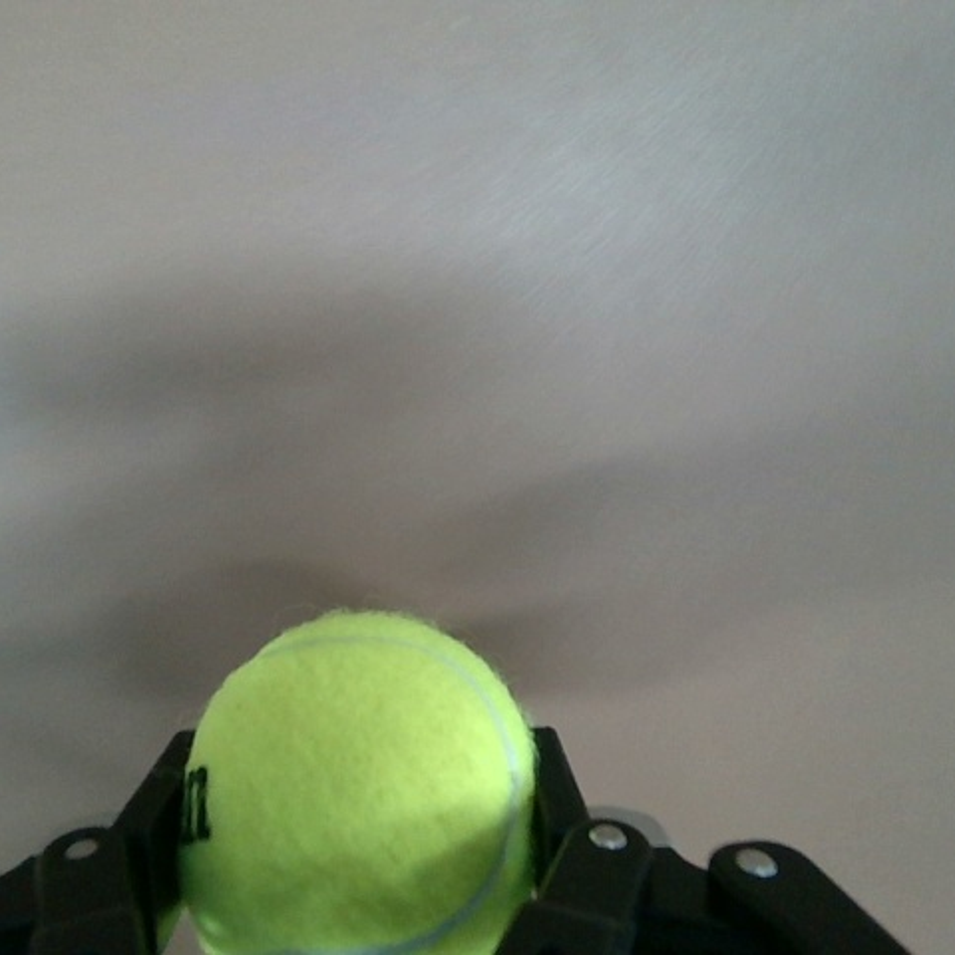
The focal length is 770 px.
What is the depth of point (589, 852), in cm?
10.9
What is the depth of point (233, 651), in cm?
21.1
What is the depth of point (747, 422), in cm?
19.9
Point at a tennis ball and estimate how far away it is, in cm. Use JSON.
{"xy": [361, 766], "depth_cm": 12.0}
